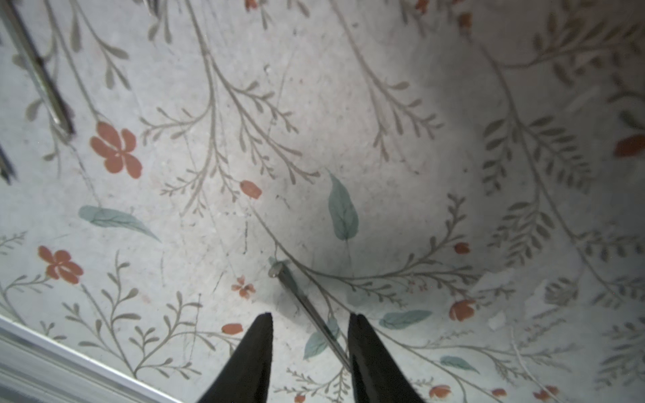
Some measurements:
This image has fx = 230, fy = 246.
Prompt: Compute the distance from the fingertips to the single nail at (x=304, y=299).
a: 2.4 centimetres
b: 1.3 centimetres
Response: b

